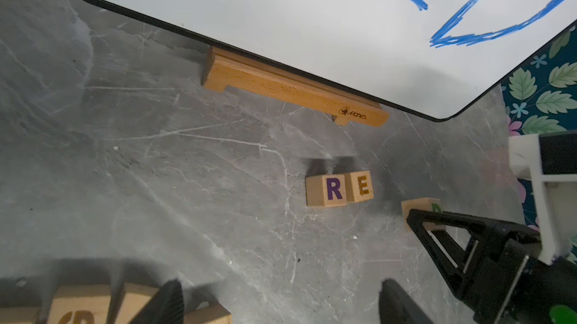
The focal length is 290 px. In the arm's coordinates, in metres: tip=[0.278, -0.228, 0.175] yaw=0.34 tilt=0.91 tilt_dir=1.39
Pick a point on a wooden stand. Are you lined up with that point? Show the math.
Wooden stand: pixel (235, 70)
Spot straight below the gripper: (176, 252)
Gap right in the image ≈ 0.017 m
Gap up in the image ≈ 0.126 m
Image right, in the arm's axes = (cos(yaw), sin(yaw)) = (cos(0.34), sin(0.34)) = (0.943, 0.333)
Image up, in the arm's axes = (-sin(yaw), cos(yaw)) = (-0.333, 0.943)
Move = gap right × image right + gap up × image up = 0.017 × (0.943, 0.333) + 0.126 × (-0.333, 0.943) = (-0.026, 0.124) m
New position = tip + move = (0.278, -0.228) + (-0.026, 0.124) = (0.252, -0.104) m
Length of the move = √((-0.026)² + 0.124²) = 0.127 m
Lined up (within 0.02 m)? 0.127 ≥ 0.02, so no
